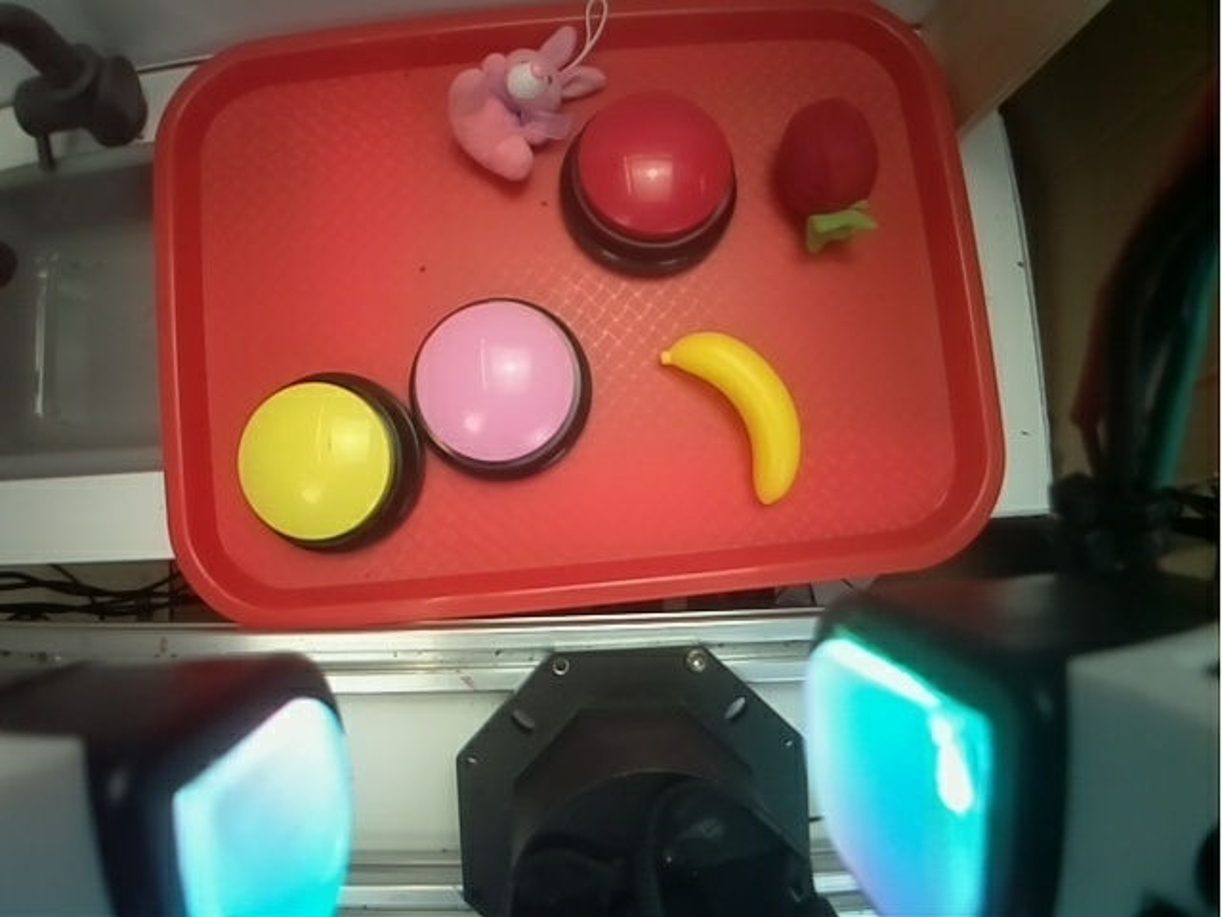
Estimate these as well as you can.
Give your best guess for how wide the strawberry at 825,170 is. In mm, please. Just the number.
49
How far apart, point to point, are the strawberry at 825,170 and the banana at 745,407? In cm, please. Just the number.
12
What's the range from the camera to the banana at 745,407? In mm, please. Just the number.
302
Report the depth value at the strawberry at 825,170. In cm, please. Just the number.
29
